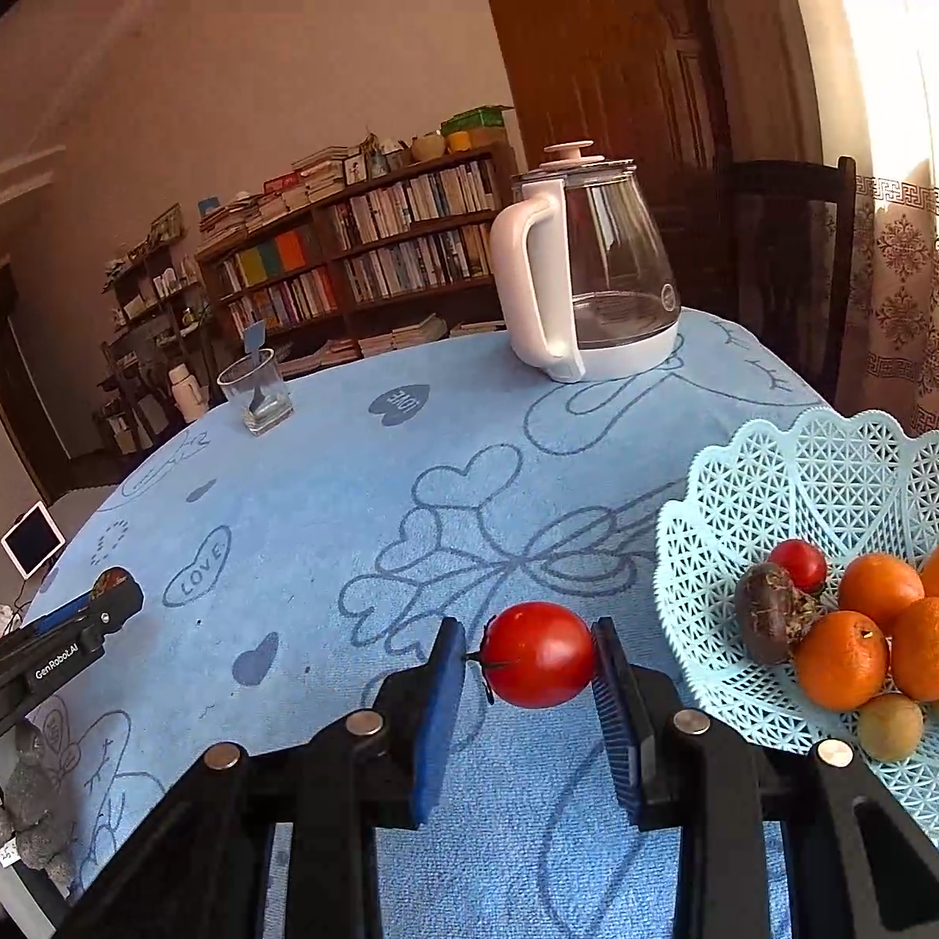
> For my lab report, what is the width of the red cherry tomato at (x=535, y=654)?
The true width of the red cherry tomato at (x=535, y=654) is 2.7 centimetres.
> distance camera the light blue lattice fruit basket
The light blue lattice fruit basket sits 21.5 centimetres from the camera.
